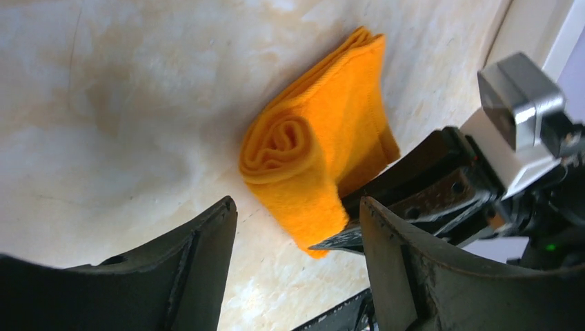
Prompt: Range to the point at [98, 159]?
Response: 12.1 cm.

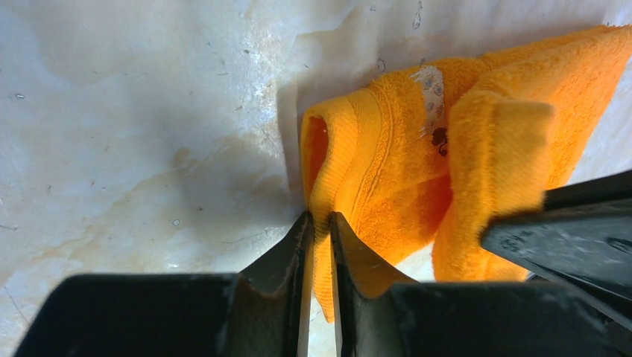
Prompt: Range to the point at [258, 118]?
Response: 11.6 cm.

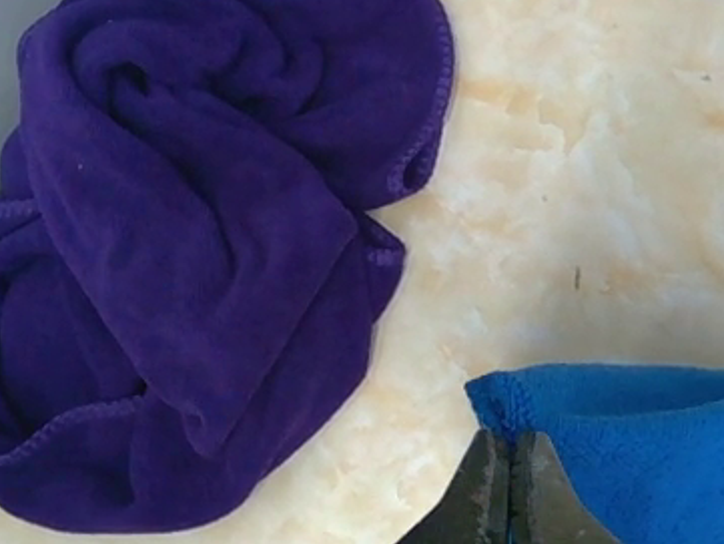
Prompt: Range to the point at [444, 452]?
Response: 32.6 cm.

